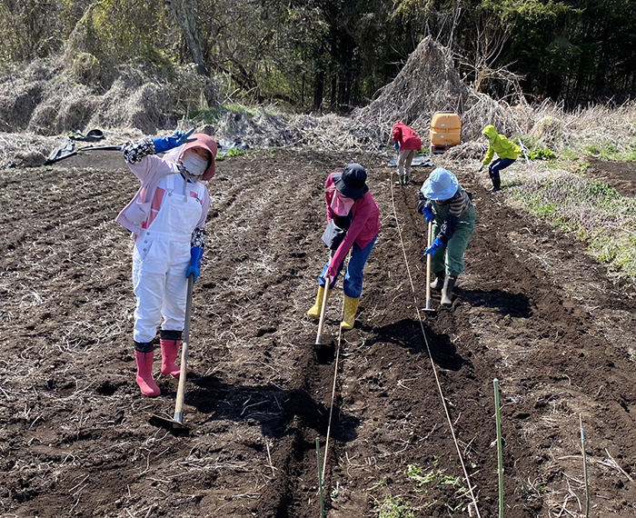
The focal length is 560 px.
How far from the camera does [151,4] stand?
1875cm

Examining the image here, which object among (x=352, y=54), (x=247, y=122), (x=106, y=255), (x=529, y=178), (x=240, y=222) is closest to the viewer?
(x=106, y=255)

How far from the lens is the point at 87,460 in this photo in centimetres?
355

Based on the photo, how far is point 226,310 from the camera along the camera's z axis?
225 inches

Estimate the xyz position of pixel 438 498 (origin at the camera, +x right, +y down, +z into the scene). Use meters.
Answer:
(0.74, 1.46, 3.40)

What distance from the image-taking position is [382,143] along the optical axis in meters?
15.8

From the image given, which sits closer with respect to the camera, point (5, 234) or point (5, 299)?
point (5, 299)

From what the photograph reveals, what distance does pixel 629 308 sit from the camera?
5945mm

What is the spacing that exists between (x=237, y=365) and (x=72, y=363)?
135 cm

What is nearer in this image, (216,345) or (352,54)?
(216,345)

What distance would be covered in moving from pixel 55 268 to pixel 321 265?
3153 millimetres

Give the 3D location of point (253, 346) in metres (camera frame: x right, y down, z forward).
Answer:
(-0.58, 0.79, 5.02)

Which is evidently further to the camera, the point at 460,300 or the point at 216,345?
the point at 460,300

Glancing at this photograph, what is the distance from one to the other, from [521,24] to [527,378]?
20.0 meters

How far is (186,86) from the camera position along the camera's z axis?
17922 mm

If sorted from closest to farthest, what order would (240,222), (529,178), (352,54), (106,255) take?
1. (106,255)
2. (240,222)
3. (529,178)
4. (352,54)

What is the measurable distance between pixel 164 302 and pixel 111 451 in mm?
1094

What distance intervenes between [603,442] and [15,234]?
7180 millimetres

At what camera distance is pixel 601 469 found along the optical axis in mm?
3666

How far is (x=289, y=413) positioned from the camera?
4.09 metres

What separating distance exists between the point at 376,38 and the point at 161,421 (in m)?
22.3

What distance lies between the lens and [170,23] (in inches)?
837

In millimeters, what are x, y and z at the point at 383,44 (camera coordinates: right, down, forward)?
(2771, -9040, 23406)
